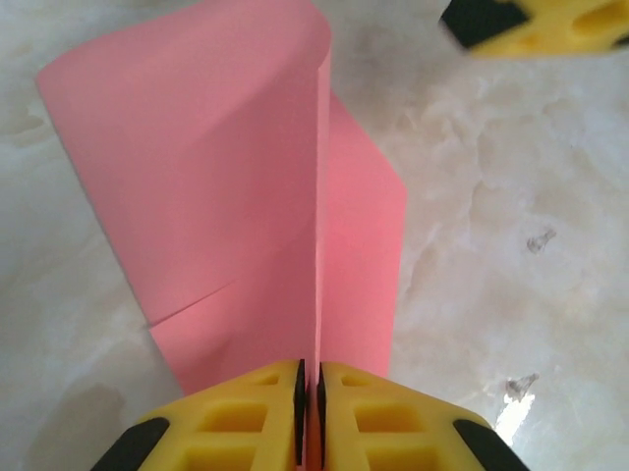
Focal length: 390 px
For a straight-on approach to the paper @ (257, 250), shift the end effector 2 cm left and 1 cm up.
In camera coordinates, the paper @ (257, 250) has a depth of 13 cm.
